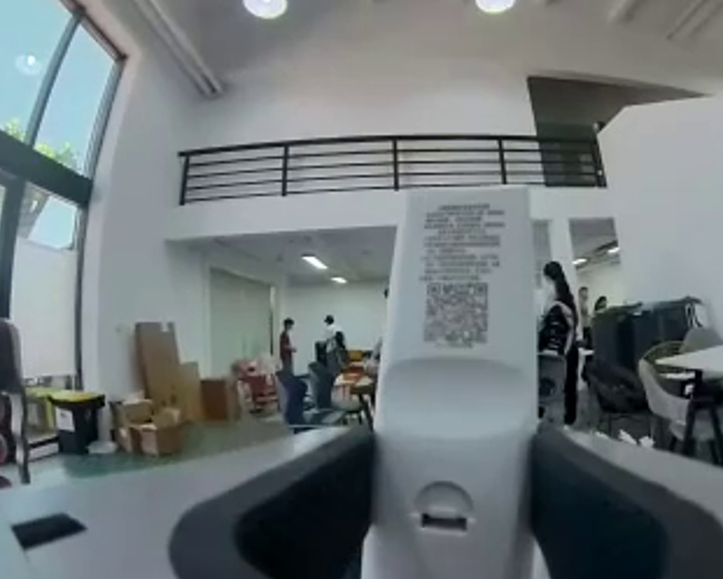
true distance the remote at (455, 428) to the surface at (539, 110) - 5.93 m.
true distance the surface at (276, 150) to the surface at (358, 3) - 2.48 m.
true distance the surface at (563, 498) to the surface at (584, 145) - 5.92 m.
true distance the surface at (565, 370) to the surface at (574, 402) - 0.32 m.
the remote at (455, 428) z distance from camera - 0.10 m.
